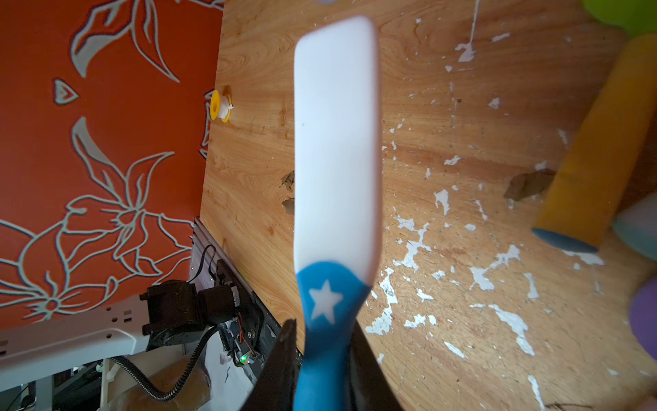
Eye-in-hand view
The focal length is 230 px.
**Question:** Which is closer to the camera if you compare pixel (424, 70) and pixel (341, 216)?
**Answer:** Going with pixel (341, 216).

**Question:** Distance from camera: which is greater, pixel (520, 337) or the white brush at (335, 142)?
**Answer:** The more distant is pixel (520, 337).

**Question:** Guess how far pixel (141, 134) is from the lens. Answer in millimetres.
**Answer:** The camera is 535 millimetres from pixel (141, 134).

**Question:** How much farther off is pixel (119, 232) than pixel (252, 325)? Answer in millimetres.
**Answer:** Pixel (119, 232) is farther by 160 millimetres.

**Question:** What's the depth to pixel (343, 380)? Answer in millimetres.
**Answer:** The depth is 65 millimetres.

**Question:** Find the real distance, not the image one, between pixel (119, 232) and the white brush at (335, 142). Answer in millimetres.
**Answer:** Roughly 702 millimetres in a straight line.

